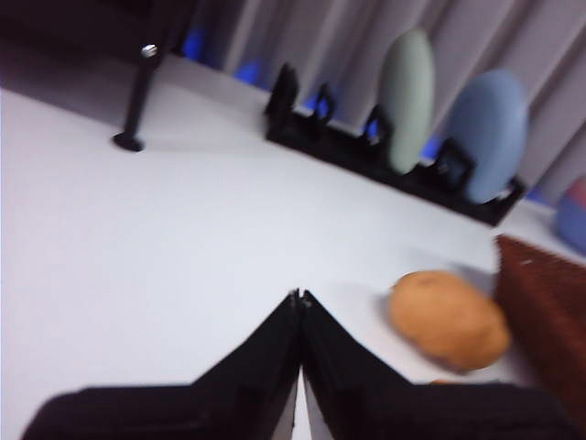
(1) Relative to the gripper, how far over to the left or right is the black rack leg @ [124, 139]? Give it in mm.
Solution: 163 millimeters to the left
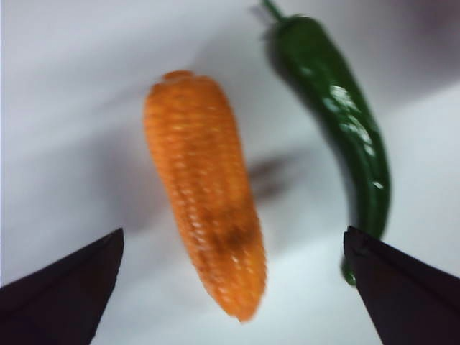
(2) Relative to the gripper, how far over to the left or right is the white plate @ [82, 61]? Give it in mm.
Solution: 94 millimeters to the left
